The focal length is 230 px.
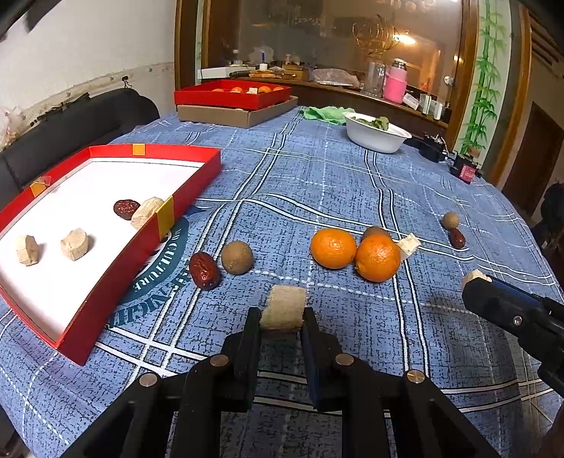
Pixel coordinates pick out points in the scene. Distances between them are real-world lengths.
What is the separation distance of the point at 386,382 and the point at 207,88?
74.7 centimetres

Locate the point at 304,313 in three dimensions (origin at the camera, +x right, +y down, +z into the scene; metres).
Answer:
(0.011, 0.040, 0.106)

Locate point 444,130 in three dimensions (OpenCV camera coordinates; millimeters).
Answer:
(615, -397, 676)

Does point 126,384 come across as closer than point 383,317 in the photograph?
Yes

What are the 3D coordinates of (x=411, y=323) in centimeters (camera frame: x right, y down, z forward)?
(9.2, 6.3, 13.5)

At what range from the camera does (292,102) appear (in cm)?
61.4

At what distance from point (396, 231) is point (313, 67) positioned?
3.516 feet

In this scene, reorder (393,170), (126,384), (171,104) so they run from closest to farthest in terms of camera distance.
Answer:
1. (126,384)
2. (393,170)
3. (171,104)

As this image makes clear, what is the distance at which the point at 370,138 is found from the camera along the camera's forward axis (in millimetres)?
398

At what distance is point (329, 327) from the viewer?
0.429 ft

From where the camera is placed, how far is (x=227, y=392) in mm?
61

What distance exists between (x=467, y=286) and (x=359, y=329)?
7.2cm

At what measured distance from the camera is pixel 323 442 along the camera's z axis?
76mm

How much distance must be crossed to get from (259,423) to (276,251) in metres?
0.122

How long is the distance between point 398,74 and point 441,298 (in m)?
0.860

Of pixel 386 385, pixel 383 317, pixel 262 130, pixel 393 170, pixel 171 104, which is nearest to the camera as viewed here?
pixel 386 385

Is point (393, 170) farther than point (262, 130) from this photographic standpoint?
No

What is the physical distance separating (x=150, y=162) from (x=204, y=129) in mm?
189

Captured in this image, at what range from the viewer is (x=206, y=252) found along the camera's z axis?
0.557 ft

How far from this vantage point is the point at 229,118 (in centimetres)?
44.7

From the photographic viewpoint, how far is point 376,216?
23.6 centimetres

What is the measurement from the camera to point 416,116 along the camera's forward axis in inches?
27.50
